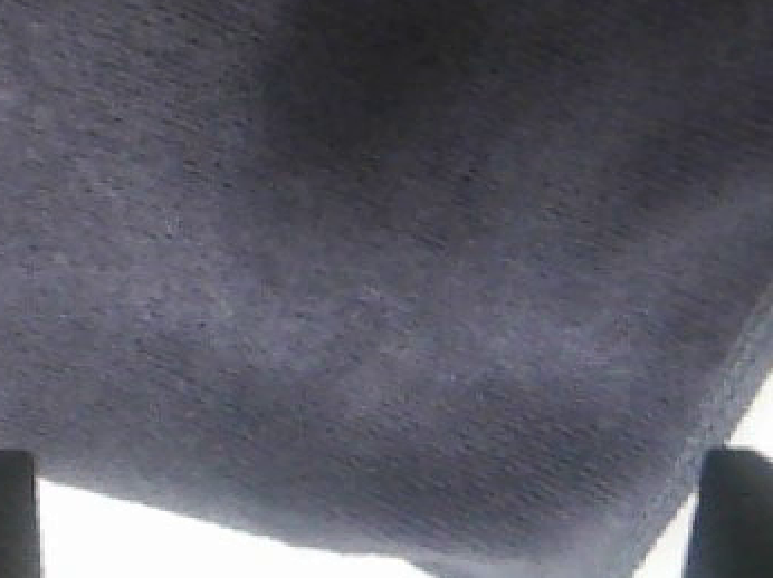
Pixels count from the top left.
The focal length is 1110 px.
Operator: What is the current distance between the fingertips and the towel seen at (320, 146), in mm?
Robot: 59 mm
